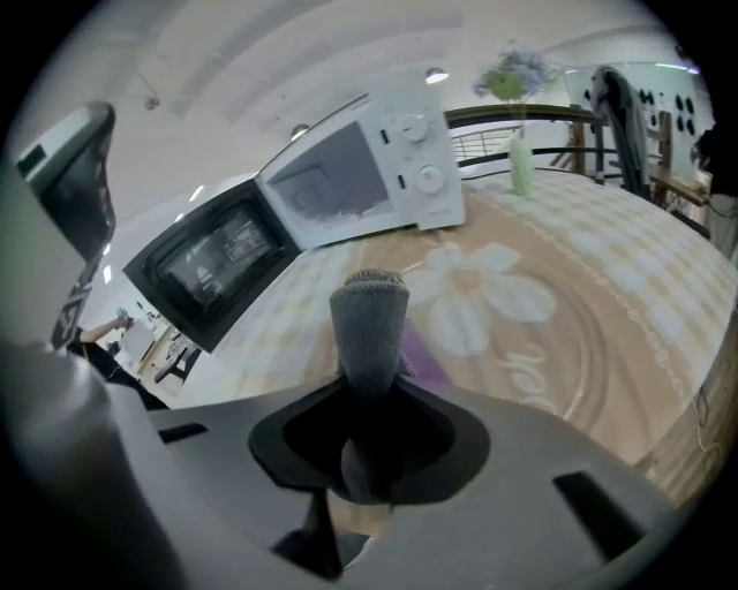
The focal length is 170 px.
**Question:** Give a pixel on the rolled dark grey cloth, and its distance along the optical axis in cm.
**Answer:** (370, 317), 8.4 centimetres

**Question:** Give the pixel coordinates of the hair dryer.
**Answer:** No hair dryer in view, so I can't say.

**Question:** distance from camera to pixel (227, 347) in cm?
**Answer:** roughly 27.1 centimetres

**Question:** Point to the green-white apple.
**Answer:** I'd need a view that shows the green-white apple, and this one doesn't.

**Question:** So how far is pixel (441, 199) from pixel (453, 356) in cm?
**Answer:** roughly 22.6 centimetres

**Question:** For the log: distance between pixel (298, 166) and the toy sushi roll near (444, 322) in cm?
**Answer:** This photo doesn't show any toy sushi roll.

